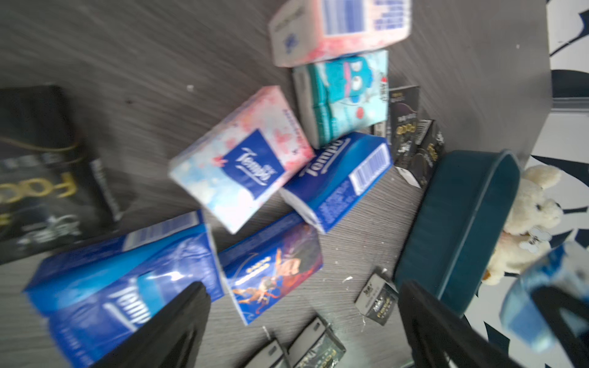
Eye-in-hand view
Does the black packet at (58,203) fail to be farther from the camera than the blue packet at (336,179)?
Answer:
Yes.
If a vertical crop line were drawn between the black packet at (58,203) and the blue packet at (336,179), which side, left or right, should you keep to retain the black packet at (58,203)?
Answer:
Left.
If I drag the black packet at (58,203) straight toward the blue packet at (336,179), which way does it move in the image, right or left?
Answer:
Right.
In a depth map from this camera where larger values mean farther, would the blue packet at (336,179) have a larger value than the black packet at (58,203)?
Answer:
Yes.
